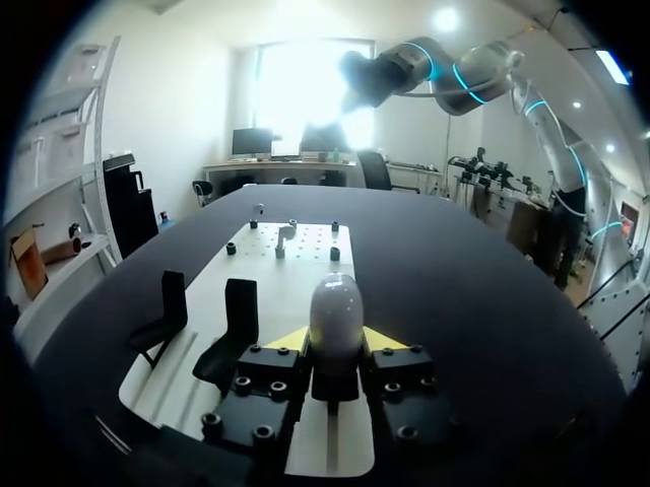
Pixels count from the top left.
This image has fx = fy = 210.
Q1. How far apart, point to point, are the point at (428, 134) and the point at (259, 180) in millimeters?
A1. 2113

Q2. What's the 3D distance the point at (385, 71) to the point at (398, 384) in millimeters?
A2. 383

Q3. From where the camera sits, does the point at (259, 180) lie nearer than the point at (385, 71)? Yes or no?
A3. no

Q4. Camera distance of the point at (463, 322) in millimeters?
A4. 152

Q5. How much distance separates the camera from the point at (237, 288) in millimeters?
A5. 119

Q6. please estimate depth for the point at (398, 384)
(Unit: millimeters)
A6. 65

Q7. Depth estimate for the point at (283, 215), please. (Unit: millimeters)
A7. 372

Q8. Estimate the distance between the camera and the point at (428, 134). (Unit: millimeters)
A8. 2170

